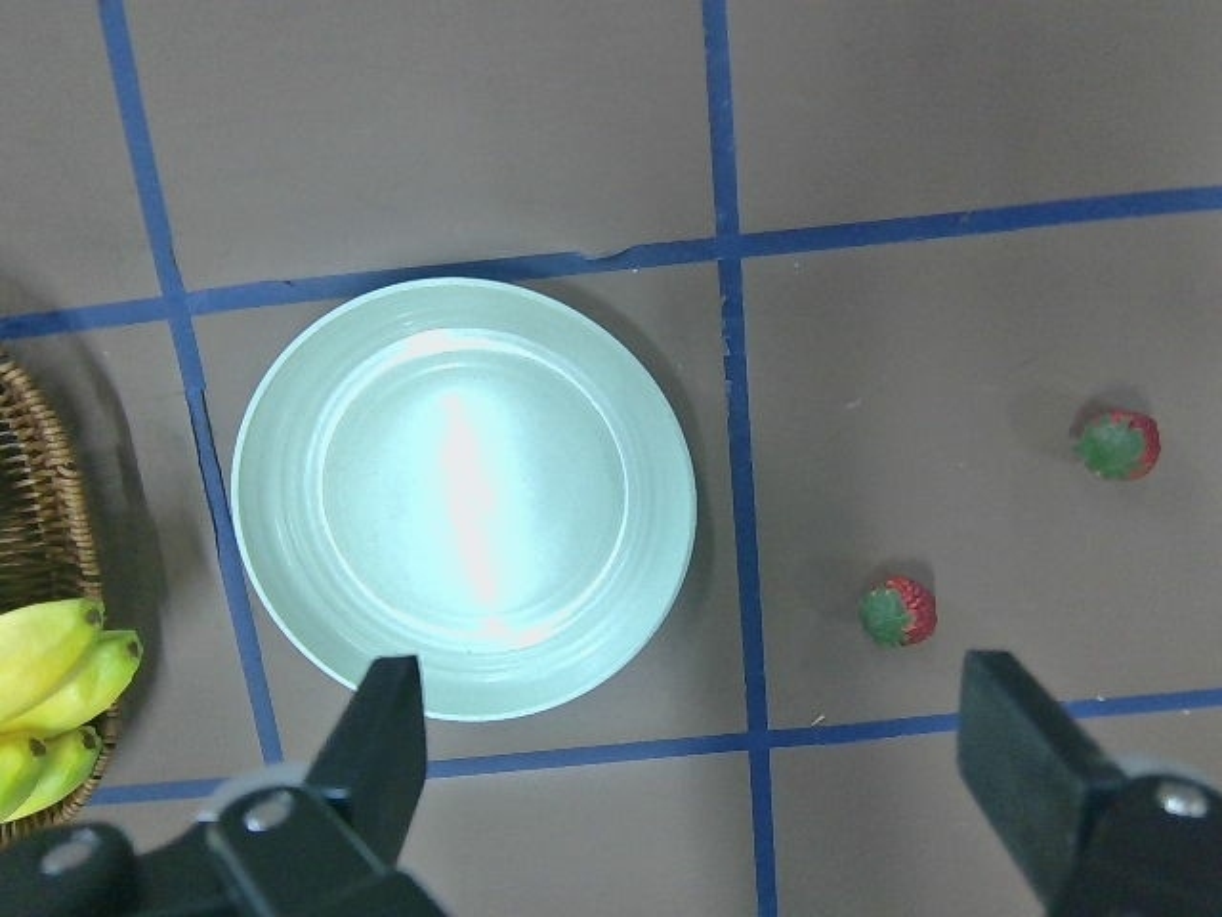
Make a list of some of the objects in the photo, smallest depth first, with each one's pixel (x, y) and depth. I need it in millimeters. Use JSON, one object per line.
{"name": "yellow banana", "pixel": [42, 642], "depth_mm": 328}
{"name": "yellow banana", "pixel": [21, 757], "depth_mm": 350}
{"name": "yellow banana", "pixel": [107, 667], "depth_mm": 357}
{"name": "yellow banana", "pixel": [69, 759], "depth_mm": 372}
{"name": "red strawberry", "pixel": [1112, 444], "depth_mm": 376}
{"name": "red strawberry", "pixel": [900, 612], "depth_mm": 392}
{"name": "white plate", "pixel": [476, 480], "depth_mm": 399}
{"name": "brown wicker basket", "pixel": [48, 551], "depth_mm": 404}

